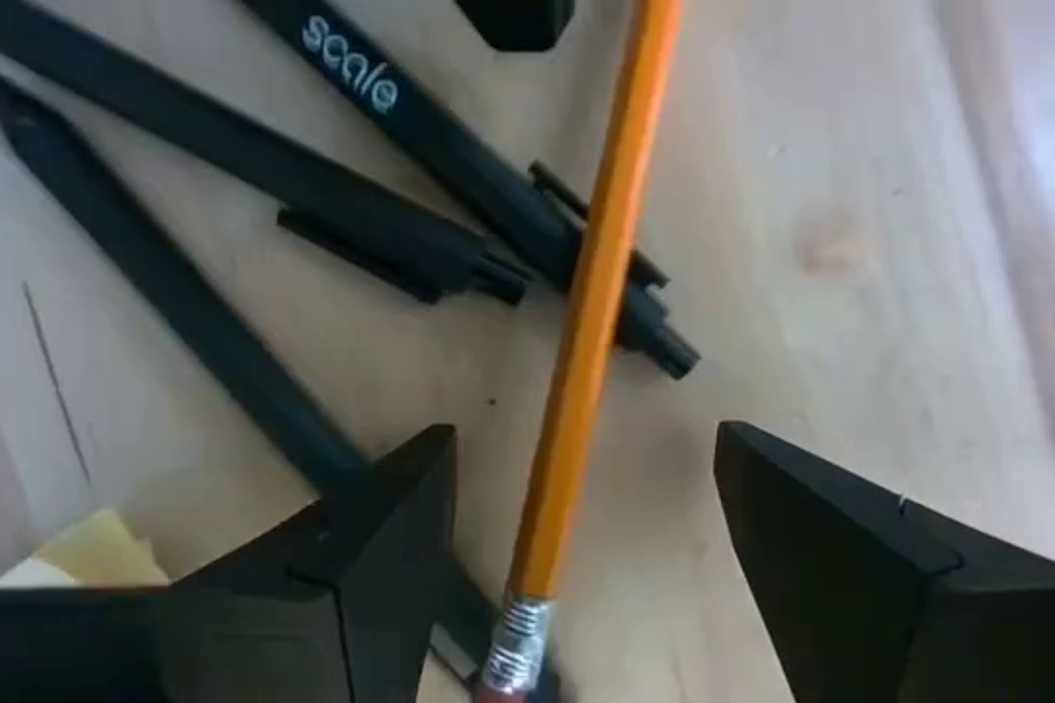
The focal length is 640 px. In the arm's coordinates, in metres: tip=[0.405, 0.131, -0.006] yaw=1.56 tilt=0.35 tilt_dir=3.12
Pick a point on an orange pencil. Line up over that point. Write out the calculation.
Orange pencil: at (510, 672)
Spot straight below the gripper: (598, 453)
Gap right in the image: about -0.015 m
Gap up in the image: about -0.028 m
Image right, in the arm's axes = (cos(yaw), sin(yaw)) = (cos(1.56), sin(1.56)) = (0.011, 1.000)
Image up, in the arm's axes = (-sin(yaw), cos(yaw)) = (-1.000, 0.011)
Move = gap right * image right + gap up * image up = -0.015 * (0.011, 1.000) + (-0.028) * (-1.000, 0.011) = (0.028, -0.015) m
New position = tip + move = (0.405, 0.131) + (0.028, -0.015) = (0.433, 0.116) m
Distance to move = sqrt(0.028^2 + (-0.015)^2) = 0.032 m
Lined up already (within 0.02 m)? 0.032 >= 0.02, so no
